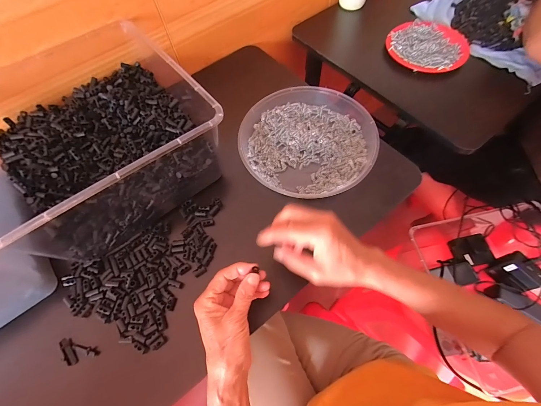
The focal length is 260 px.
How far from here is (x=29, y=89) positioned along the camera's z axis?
1.381ft

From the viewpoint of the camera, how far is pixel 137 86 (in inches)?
17.67

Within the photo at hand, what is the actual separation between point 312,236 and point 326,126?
28.3 centimetres

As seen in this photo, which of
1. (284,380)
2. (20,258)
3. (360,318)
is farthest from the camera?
(360,318)

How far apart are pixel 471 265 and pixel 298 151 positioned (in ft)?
1.665

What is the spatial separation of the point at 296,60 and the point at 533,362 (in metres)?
0.707

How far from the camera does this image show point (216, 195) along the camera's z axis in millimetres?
449

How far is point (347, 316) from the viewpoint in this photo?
2.871 feet

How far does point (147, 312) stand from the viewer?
1.154 feet

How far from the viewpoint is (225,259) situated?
40.1cm

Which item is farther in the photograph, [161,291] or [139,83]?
[139,83]

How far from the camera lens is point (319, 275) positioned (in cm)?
27.9

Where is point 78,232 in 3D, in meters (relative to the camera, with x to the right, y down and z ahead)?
(-0.286, 0.044, 0.382)

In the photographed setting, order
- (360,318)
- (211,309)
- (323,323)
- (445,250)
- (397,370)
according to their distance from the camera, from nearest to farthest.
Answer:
(211,309) < (397,370) < (323,323) < (445,250) < (360,318)

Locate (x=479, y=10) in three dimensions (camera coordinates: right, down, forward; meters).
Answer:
(0.483, -0.444, 0.592)

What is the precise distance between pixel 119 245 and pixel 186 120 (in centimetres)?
22.4

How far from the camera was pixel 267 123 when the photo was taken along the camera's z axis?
0.491 meters

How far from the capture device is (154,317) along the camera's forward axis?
34.9 cm

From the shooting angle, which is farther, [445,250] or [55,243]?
[445,250]

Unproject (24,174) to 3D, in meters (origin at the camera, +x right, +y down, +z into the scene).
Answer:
(-0.365, -0.043, 0.380)

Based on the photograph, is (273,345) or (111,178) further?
(273,345)

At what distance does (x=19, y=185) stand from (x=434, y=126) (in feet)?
2.856

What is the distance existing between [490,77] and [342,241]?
1.876 feet
